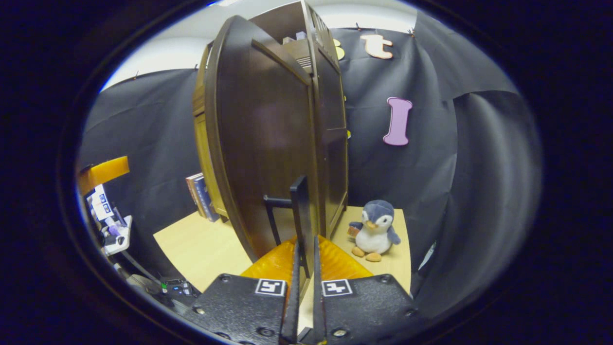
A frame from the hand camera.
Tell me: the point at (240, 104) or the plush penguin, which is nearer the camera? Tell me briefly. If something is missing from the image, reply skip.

Should be the point at (240, 104).

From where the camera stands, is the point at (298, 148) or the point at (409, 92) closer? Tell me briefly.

The point at (298, 148) is the nearer one.

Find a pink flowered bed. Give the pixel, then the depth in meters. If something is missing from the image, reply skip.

skip

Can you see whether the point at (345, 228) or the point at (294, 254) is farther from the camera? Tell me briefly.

the point at (345, 228)

